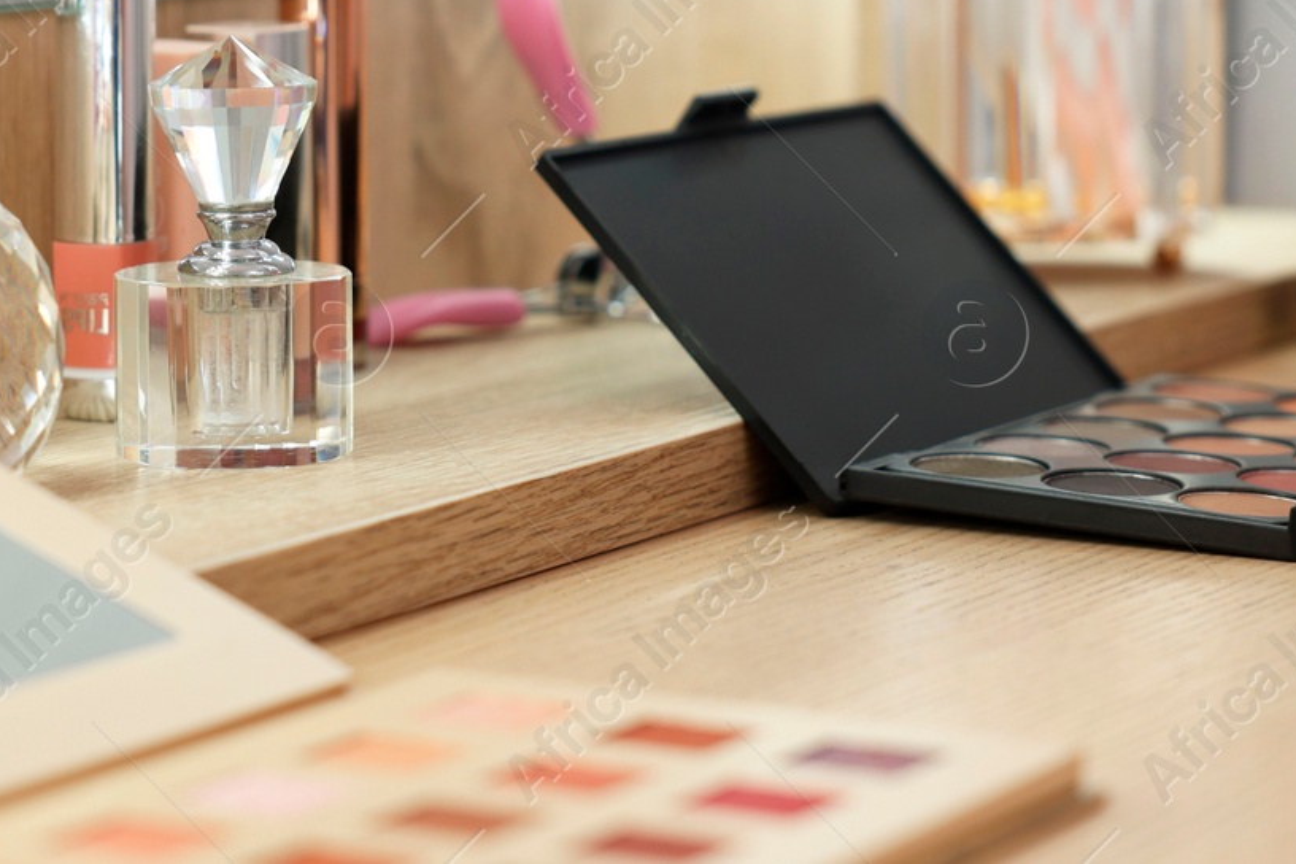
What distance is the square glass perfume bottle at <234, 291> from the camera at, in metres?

around 0.643 m

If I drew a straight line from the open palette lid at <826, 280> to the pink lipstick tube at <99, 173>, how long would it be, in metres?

around 0.136 m

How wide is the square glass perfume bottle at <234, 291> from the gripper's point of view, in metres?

around 0.037 m

